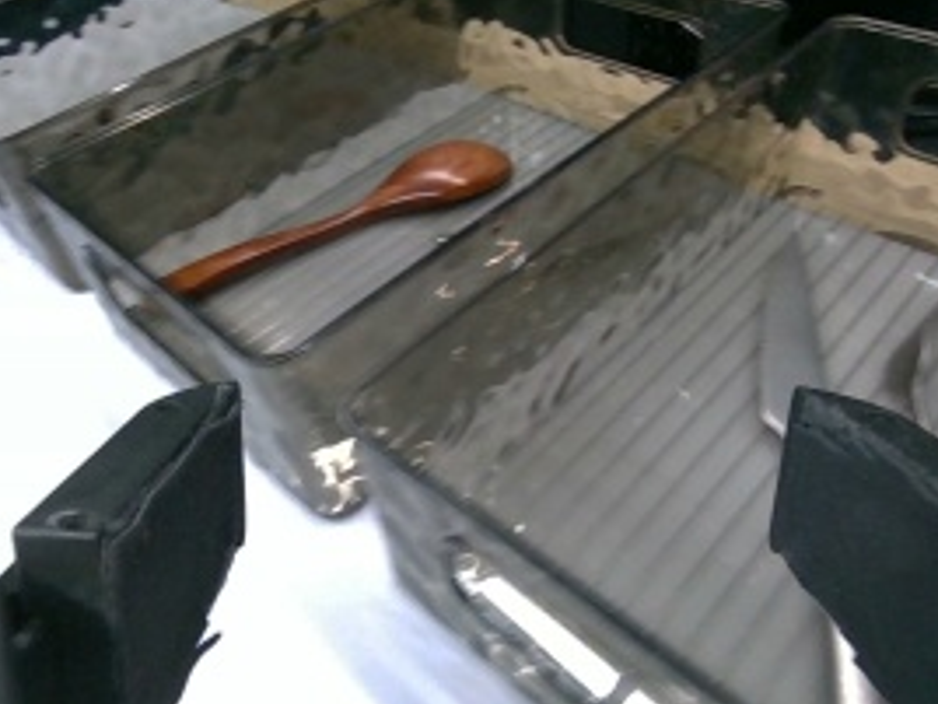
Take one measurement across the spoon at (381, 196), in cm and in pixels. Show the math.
Physical size ≈ 16.1 cm
Opposite edges: (173, 270), (503, 153)
Size in pixels = √((503 - 173)² + (270 - 153)²) = 350 px
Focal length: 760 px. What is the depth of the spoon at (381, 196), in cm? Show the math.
Distance = focal length × physical size / size in pixels = 760 × 16.1 / 350 = 35.0 cm
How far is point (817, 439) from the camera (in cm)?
9.1
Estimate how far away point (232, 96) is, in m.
0.315
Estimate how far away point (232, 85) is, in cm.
31.2
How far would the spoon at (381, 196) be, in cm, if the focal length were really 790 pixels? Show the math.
Distance = focal length × physical size / size in pixels = 790 × 16.1 / 350 = 36.3 cm
